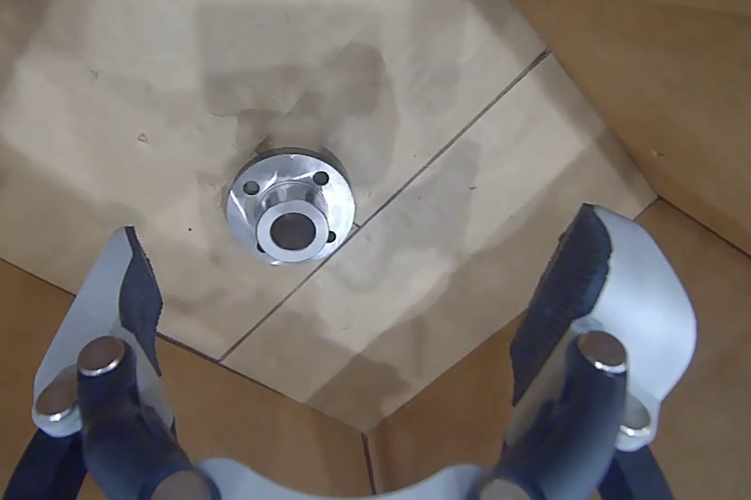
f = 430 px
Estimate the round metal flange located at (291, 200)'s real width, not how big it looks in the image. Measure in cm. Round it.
5
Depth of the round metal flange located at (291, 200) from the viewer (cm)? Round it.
17
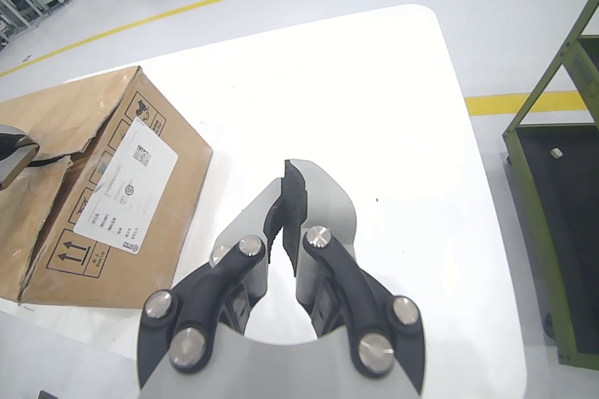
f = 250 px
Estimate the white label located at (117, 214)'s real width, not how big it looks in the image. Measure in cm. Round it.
7
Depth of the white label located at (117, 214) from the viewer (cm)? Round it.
24
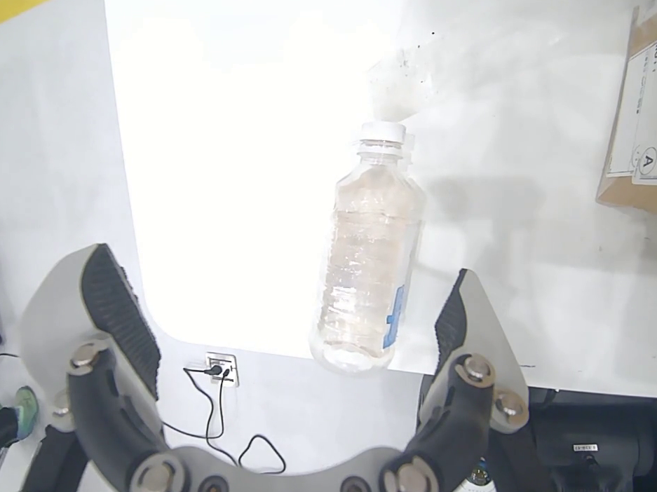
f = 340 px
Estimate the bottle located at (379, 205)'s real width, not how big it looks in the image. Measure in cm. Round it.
6
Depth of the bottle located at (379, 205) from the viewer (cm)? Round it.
24
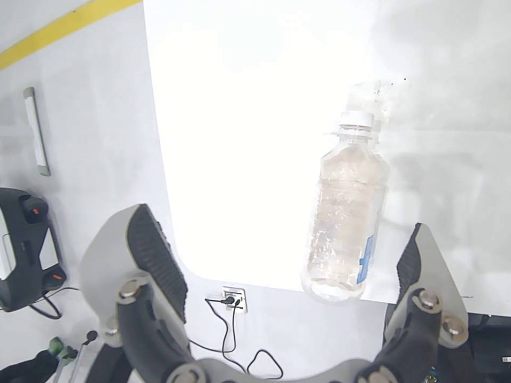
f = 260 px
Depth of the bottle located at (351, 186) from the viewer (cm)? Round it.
25
